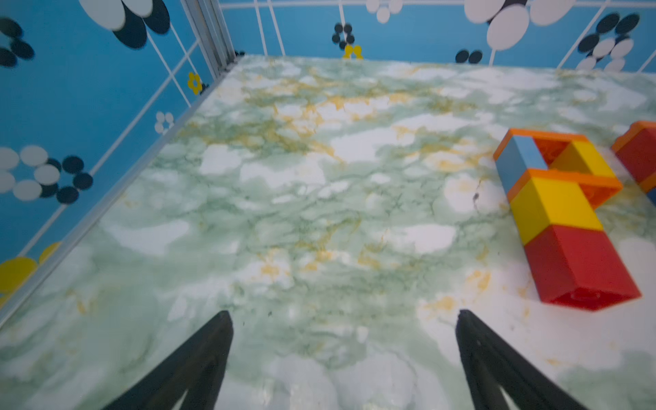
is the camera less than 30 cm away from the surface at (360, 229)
Yes
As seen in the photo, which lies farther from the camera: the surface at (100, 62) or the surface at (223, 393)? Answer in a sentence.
The surface at (100, 62) is the farther one.
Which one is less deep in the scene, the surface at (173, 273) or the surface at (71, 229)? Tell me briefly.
The surface at (173, 273), it seems.
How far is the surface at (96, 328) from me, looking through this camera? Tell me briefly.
Depth: 14.6 cm.
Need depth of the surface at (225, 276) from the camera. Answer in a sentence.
It's roughly 16.3 cm from the lens.
